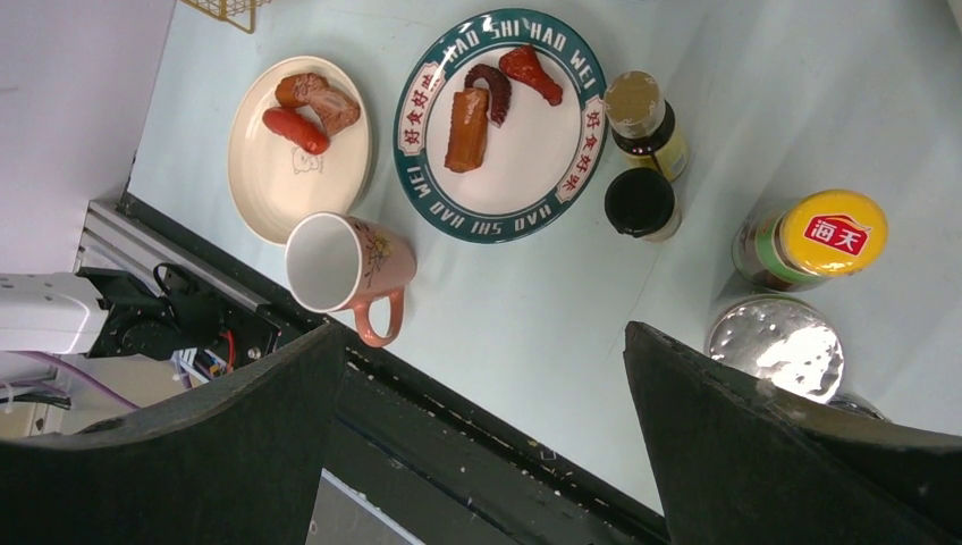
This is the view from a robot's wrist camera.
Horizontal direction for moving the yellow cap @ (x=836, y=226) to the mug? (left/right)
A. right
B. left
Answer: B. left
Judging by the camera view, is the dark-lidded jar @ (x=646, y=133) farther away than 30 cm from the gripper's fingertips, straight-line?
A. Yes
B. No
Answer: B. No
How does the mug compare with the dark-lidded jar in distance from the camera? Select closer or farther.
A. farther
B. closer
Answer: A. farther
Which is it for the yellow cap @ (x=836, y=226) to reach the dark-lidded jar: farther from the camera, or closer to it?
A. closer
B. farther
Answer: B. farther
